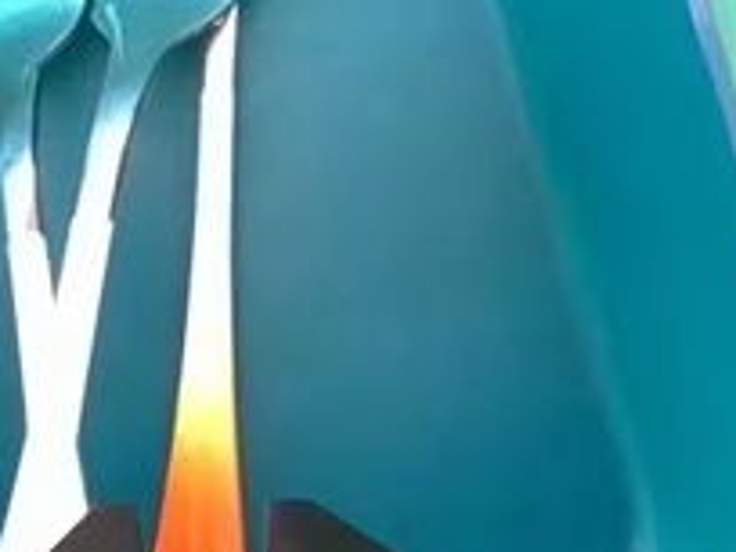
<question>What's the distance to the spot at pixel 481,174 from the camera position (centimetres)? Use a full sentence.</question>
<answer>Along the camera's viewing axis, the spot at pixel 481,174 is 18.2 cm out.</answer>
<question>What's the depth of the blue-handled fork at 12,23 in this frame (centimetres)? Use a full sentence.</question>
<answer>Relative to the camera, the blue-handled fork at 12,23 sits at a depth of 17.2 cm.</answer>
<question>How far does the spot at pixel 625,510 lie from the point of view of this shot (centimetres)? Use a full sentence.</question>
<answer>The camera is separated from the spot at pixel 625,510 by 18.4 cm.</answer>
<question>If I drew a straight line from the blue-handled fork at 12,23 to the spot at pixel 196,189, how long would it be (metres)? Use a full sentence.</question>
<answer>As the crow flies, the blue-handled fork at 12,23 to the spot at pixel 196,189 is 0.038 m.</answer>
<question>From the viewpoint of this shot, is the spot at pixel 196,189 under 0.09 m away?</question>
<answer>no</answer>
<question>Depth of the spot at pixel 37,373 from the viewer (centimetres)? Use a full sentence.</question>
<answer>The camera sees the spot at pixel 37,373 at a depth of 18.0 cm.</answer>
